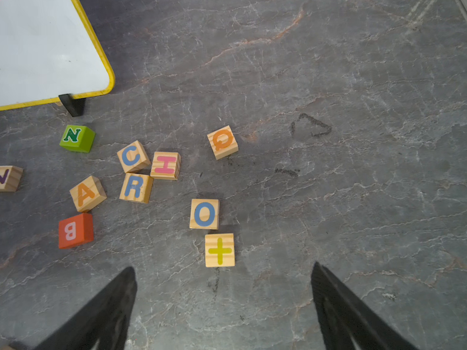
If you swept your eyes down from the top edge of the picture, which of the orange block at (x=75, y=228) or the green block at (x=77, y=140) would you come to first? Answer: the green block
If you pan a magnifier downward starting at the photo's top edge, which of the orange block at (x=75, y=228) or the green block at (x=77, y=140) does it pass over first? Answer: the green block
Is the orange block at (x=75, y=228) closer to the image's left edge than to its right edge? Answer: yes
